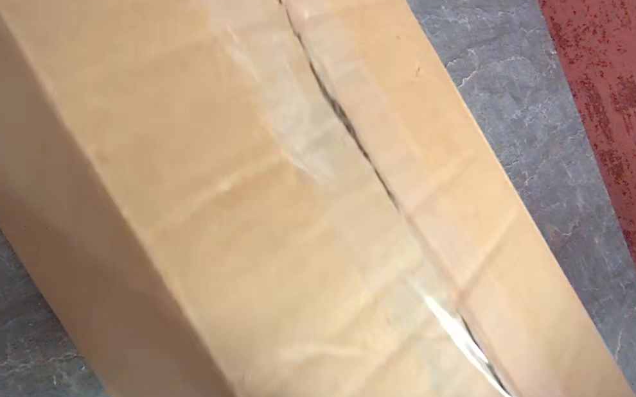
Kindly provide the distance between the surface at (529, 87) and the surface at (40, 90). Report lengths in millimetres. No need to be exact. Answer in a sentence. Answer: The real-world distance between the surface at (529, 87) and the surface at (40, 90) is approximately 554 millimetres.
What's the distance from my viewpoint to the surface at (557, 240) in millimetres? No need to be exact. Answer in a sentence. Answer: From where the picture was taken, the surface at (557, 240) is about 471 millimetres away.
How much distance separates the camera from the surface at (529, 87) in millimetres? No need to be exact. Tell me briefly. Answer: The depth of the surface at (529, 87) is 537 millimetres.
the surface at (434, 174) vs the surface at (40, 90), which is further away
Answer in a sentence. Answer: When the surface at (434, 174) and the surface at (40, 90) are compared by camera distance, the farther is the surface at (434, 174).
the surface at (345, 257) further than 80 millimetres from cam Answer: yes
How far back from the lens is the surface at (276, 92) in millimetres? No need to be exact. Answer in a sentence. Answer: In this image, the depth of the surface at (276, 92) is roughly 105 millimetres.
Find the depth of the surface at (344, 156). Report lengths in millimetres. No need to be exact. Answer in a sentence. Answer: In this image, the depth of the surface at (344, 156) is roughly 112 millimetres.
